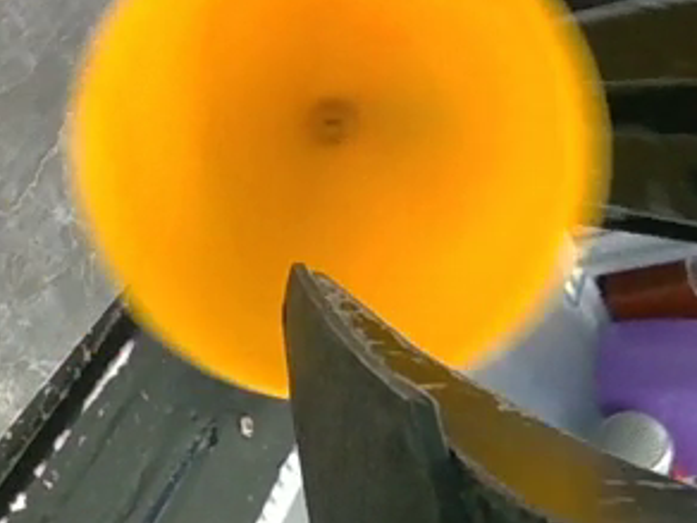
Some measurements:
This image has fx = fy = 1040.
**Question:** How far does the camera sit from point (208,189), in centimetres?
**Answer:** 17.7cm

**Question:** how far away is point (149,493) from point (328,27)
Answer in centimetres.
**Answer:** 32.6cm

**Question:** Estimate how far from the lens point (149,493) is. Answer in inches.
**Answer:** 17.9in

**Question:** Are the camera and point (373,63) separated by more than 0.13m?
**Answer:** yes

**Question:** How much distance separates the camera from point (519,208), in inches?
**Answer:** 6.8in

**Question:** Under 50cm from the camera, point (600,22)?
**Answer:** yes

